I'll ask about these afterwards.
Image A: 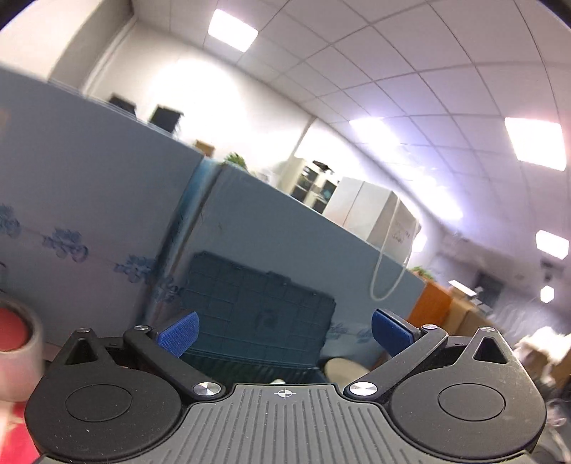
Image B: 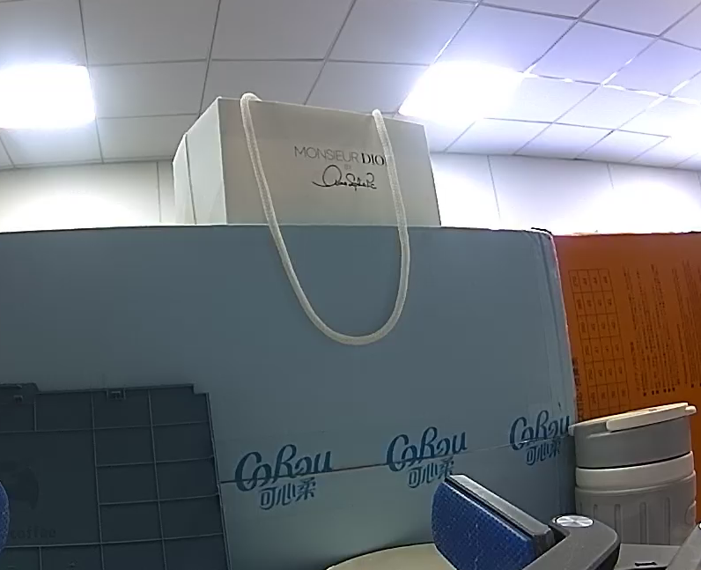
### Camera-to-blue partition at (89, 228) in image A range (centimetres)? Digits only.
20.3

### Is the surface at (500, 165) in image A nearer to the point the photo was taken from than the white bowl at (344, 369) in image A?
No.

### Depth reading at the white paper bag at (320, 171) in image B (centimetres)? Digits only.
40.6

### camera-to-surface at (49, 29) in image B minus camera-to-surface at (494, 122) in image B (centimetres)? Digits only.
-163.2

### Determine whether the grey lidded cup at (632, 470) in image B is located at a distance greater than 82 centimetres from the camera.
No.

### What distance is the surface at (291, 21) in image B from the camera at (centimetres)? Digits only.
283.0

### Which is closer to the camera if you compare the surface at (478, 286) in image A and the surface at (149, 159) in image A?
surface at (149, 159) in image A

